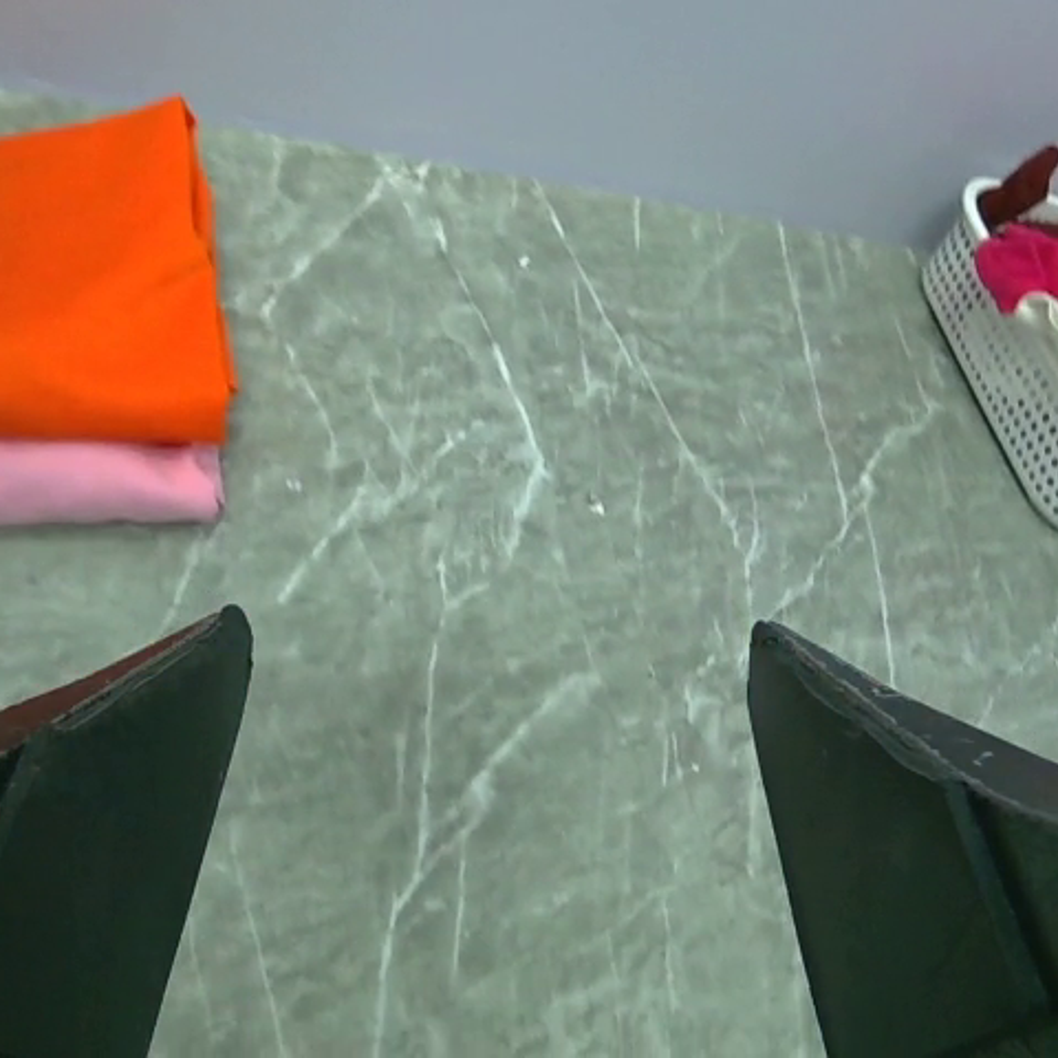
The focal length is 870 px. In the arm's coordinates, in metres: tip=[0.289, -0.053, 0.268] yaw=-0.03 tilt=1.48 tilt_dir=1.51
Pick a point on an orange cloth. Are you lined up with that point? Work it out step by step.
Orange cloth: pixel (20, 281)
Spot straight below the gripper: (281, 901)
Offset right in the image ≈ -0.162 m
Offset up in the image ≈ 0.229 m
Image right, in the arm's axes = (cos(yaw), sin(yaw)) = (cos(-0.03), sin(-0.03)) = (1.000, -0.030)
Image up, in the arm's axes = (-sin(yaw), cos(yaw)) = (0.030, 1.000)
Move = offset right · image right + offset up · image up = -0.162 · (1.000, -0.030) + 0.229 · (0.030, 1.000) = (-0.155, 0.234) m
New position = tip + move = (0.289, -0.053) + (-0.155, 0.234) = (0.134, 0.181) m
Distance to move = √((-0.155)² + 0.234²) = 0.281 m
Lined up (within 0.02 m)? 0.281 ≥ 0.02, so no
